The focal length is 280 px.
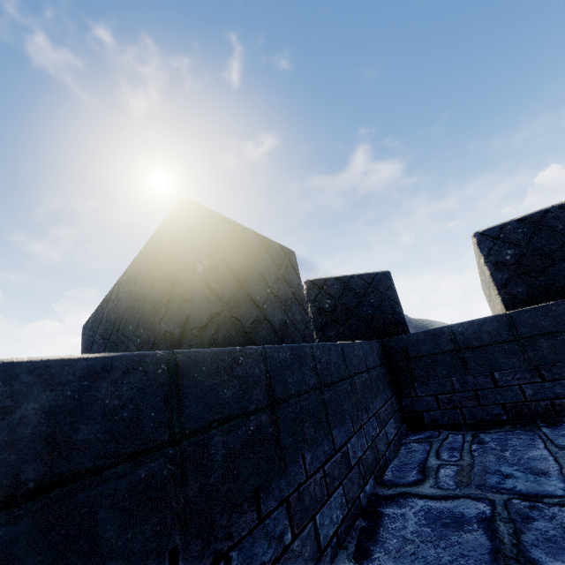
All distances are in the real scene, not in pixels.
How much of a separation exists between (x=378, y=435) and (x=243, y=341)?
151 cm

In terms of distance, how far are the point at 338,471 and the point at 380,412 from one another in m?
1.12

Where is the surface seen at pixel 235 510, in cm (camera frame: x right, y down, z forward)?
(-16, 79, 97)

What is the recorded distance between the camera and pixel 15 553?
0.53 meters

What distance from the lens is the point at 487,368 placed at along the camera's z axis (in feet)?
9.32

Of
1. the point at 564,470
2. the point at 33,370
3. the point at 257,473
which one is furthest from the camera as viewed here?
the point at 564,470

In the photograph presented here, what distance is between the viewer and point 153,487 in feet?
2.53

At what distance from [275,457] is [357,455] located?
3.17ft

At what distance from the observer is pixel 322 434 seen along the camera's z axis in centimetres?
159

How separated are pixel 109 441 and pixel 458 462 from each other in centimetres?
245

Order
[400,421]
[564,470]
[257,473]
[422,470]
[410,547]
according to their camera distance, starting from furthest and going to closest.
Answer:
1. [400,421]
2. [422,470]
3. [564,470]
4. [410,547]
5. [257,473]

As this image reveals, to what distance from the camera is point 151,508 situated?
75 centimetres

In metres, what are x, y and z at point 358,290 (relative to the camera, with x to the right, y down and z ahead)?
(1.06, 0.12, 3.94)

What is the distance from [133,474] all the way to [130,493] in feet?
0.13

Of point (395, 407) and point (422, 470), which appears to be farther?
point (395, 407)

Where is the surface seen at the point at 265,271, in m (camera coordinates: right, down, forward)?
(-0.13, -0.09, 2.19)

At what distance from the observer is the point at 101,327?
194cm

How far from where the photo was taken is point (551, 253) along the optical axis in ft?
9.62

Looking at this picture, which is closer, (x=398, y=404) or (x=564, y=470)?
(x=564, y=470)

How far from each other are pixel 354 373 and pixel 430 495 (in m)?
0.87

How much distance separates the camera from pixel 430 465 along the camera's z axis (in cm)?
216

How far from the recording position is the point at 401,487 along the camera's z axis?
75.3 inches

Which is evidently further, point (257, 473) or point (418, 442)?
point (418, 442)
